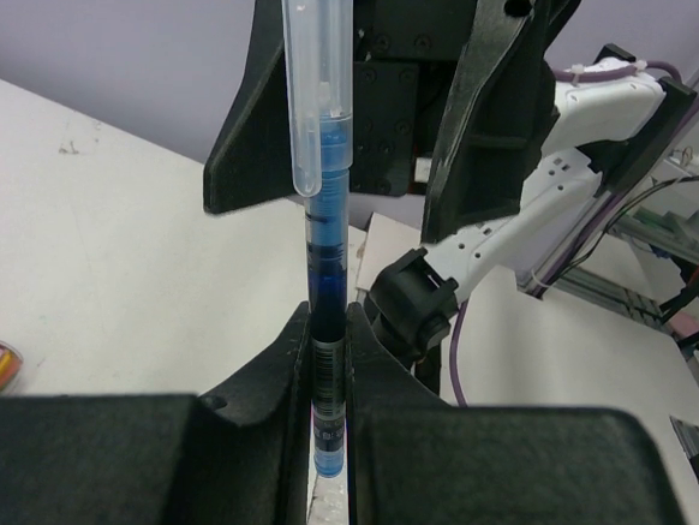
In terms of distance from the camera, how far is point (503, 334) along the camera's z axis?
690 mm

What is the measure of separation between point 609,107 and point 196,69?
1.858 ft

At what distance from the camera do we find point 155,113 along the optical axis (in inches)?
29.20

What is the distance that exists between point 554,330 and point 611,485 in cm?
78.7

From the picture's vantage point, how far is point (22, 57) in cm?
72.4

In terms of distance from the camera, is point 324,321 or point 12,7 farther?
point 12,7

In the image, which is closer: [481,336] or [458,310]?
[458,310]

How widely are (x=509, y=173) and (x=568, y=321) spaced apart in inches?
28.21

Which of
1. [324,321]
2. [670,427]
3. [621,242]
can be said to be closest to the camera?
[670,427]

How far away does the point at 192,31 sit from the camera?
660 millimetres

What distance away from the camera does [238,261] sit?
607 millimetres

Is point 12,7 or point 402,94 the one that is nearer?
point 402,94

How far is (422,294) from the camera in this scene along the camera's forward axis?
46.3cm

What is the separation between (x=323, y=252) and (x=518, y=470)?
3.02 inches

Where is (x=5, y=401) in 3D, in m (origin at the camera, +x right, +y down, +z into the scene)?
(-0.026, 0.010, 0.035)

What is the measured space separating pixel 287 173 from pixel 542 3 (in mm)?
93

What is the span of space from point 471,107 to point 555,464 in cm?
10.3

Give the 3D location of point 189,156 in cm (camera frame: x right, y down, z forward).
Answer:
(-26.6, -17.6, 77.6)

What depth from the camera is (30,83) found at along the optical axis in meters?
0.747

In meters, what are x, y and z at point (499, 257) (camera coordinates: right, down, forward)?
(0.151, -0.005, 0.472)

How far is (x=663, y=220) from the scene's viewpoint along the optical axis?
4.081 ft

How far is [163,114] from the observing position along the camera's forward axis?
739mm

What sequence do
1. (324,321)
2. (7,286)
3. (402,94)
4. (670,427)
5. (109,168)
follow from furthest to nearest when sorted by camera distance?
(109,168) → (7,286) → (402,94) → (324,321) → (670,427)
